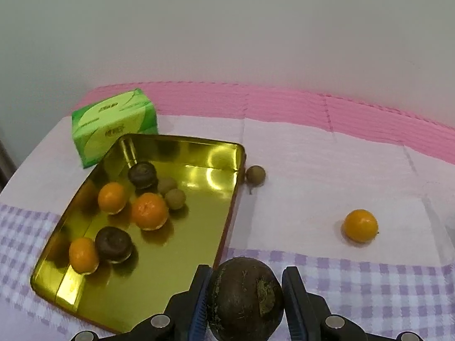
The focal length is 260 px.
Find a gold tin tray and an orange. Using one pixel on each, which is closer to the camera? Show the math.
Gold tin tray: pixel (116, 297), depth ≈ 22.9 cm
Orange: pixel (149, 208), depth ≈ 26.2 cm
Depths: 22.9 < 26.2
Answer: gold tin tray
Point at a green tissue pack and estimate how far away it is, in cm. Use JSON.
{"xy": [98, 124], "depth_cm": 31.9}
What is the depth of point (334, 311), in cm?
22.7
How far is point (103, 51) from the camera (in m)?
0.47
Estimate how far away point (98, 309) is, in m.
0.22
